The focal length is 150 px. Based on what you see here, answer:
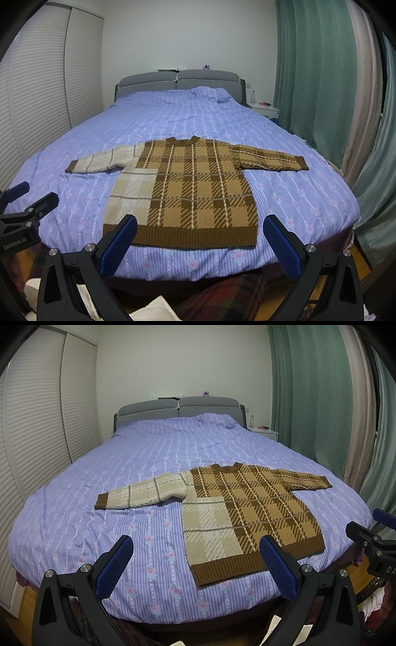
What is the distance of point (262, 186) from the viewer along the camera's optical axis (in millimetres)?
418

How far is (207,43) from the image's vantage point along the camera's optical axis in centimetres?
166.7

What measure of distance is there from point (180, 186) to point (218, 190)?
0.10 metres

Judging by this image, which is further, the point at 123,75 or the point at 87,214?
the point at 123,75

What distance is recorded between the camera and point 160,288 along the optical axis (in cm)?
31.5

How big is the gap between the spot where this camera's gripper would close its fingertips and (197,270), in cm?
22.3

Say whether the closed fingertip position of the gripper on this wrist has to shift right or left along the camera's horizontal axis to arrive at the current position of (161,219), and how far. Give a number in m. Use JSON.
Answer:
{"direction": "left", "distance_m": 0.090}

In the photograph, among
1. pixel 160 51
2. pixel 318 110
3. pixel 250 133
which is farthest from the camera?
pixel 160 51

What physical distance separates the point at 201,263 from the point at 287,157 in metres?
0.50

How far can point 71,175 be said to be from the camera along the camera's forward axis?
435 millimetres

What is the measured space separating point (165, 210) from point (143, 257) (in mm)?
125

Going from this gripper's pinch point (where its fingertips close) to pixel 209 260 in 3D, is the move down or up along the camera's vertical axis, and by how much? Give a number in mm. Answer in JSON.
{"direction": "down", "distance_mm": 151}

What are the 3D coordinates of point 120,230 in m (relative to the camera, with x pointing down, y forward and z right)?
(0.039, 0.084, -0.052)

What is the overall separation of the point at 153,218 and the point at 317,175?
1.882 ft

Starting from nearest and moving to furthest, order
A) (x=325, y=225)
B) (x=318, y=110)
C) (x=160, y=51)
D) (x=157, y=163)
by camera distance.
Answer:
1. (x=325, y=225)
2. (x=157, y=163)
3. (x=318, y=110)
4. (x=160, y=51)

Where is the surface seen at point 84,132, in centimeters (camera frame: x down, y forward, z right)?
(-26.3, 79.0, -77.5)

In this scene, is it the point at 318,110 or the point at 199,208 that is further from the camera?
the point at 318,110

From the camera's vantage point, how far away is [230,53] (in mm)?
1751

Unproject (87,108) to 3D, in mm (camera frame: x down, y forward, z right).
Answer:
(-926, 1673, -1657)

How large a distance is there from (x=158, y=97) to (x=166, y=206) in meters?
1.44

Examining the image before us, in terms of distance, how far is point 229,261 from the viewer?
0.28 meters

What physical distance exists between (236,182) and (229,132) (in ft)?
1.19

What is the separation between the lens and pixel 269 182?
43.6cm

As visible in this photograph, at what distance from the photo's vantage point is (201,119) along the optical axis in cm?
84.9

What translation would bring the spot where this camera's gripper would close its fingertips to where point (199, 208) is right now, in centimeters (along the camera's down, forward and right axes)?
(5.3, 23.2, -0.1)

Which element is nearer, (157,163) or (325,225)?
(325,225)

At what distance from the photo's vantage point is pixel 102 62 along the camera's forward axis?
65.18 inches
